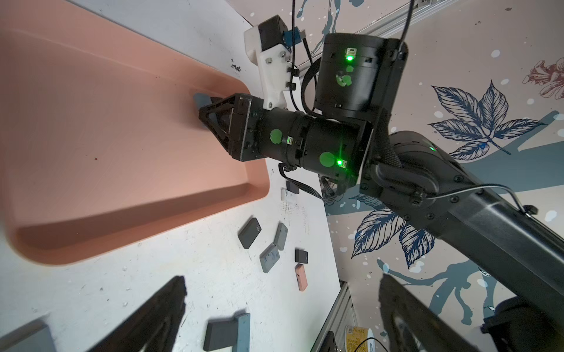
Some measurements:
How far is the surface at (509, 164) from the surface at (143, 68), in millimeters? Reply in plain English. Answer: The straight-line distance between the surface at (509, 164) and the surface at (143, 68) is 724mm.
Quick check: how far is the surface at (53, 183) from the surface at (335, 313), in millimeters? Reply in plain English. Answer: The surface at (53, 183) and the surface at (335, 313) are 625mm apart.
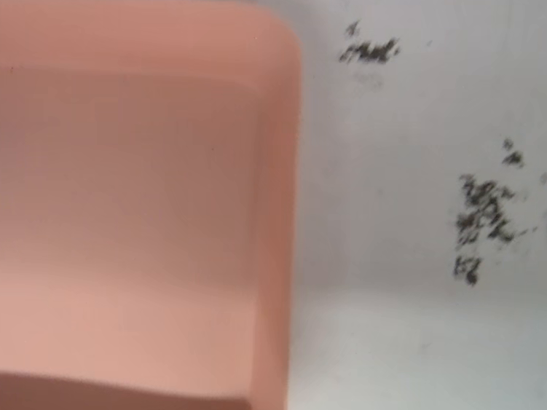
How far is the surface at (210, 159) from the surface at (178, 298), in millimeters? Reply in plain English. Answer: The straight-line distance between the surface at (210, 159) and the surface at (178, 298) is 64mm.
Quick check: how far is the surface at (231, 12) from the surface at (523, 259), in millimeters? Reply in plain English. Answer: The surface at (231, 12) and the surface at (523, 259) are 165mm apart.
